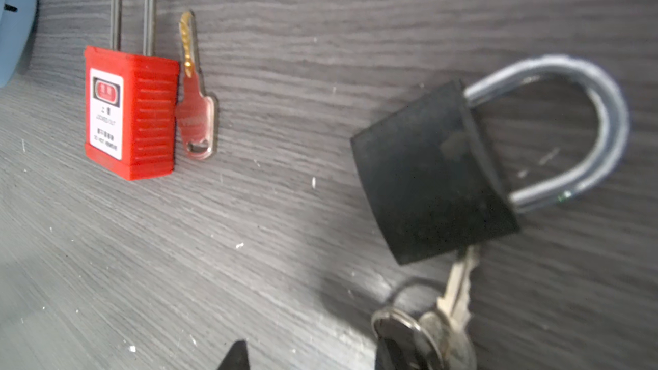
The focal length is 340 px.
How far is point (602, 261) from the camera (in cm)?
6.7
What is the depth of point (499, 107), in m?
0.076
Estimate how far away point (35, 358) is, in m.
0.295
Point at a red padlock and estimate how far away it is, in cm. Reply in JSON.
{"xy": [131, 83], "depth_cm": 12.5}
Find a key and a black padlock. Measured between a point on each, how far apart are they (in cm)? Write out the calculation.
Key: at (196, 106), depth ≈ 13.2 cm
Black padlock: at (430, 174), depth ≈ 7.3 cm
Offset in the image plane ≈ 7.4 cm
Depth offset = 13.2 − 7.3 = 5.9 cm
Straight-line distance = √(offset in the image plane² + depth offset²) = √(7.4² + 5.9²) = 9.5 cm
